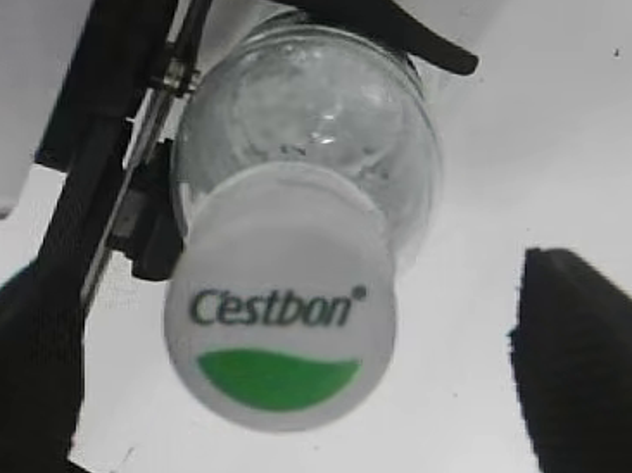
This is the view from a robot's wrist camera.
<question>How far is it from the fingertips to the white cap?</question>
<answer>1.0 cm</answer>
